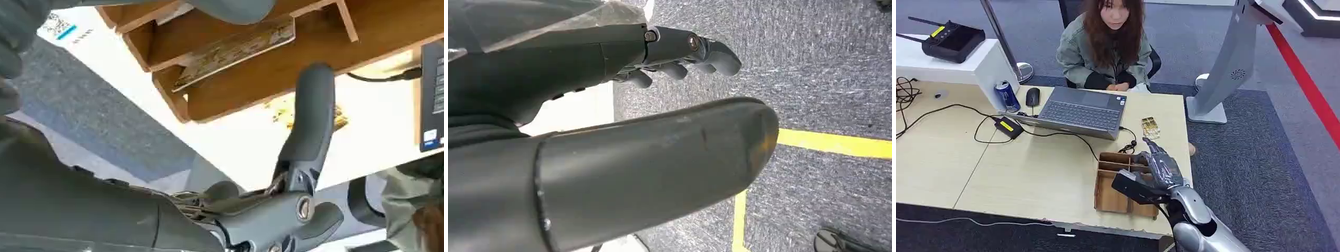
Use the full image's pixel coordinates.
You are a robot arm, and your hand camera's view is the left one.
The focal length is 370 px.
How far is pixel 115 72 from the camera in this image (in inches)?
14.55

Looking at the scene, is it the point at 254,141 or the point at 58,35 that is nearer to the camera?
the point at 58,35

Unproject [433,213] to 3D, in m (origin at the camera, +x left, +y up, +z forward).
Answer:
(-0.425, -0.177, 0.697)

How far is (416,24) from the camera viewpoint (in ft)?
0.55

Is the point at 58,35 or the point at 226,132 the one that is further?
the point at 226,132

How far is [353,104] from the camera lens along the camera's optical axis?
0.42m

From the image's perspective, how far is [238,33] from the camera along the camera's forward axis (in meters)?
0.18

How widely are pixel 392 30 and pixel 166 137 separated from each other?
5.538 ft

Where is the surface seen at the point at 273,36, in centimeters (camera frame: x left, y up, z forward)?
(-2.2, 3.9, 15.9)

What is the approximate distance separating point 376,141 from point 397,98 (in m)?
0.09

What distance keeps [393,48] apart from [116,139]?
174.2 cm

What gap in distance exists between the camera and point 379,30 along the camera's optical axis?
0.577 ft

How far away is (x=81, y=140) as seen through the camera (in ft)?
5.92

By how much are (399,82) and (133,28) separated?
31.5 cm

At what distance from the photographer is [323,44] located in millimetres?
189

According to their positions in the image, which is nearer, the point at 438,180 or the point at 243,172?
the point at 243,172

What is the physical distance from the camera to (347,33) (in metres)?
0.18
